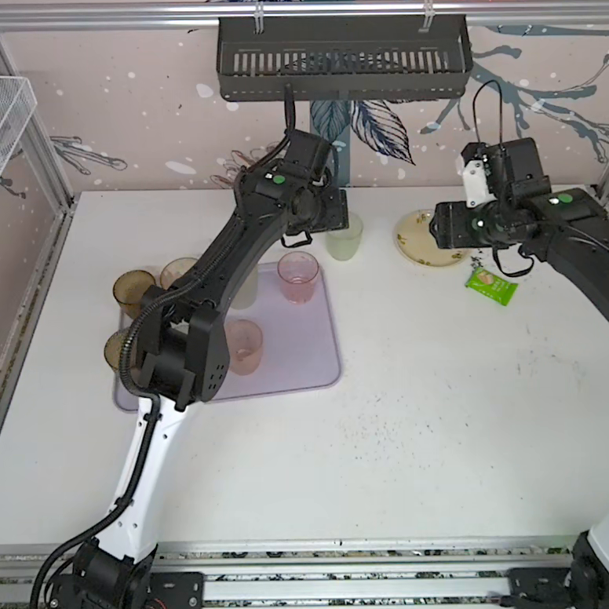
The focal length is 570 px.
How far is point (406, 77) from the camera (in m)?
1.07
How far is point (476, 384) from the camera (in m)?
0.95
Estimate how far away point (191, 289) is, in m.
0.63
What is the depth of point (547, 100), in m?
1.10
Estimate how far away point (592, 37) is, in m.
1.00
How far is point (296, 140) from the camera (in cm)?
80.5
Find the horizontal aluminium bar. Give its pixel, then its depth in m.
(540, 8), 0.929 m
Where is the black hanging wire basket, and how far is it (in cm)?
(260, 58), 95.2 cm
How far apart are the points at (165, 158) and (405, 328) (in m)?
0.61
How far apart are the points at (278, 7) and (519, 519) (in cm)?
87.6
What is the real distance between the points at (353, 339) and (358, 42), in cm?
50.9
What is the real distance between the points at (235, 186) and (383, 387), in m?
0.43
